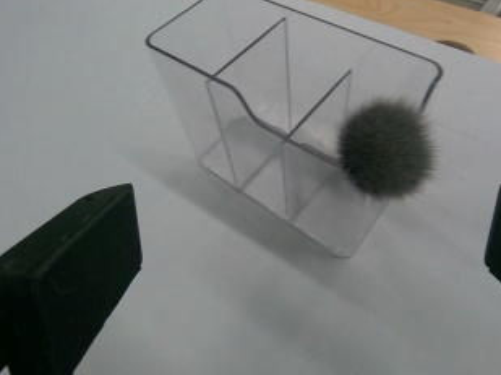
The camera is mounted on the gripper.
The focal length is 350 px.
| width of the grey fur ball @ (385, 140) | 2.4 cm |
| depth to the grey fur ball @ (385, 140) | 9.2 cm |
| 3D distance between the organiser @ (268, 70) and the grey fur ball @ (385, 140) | 11.9 cm |
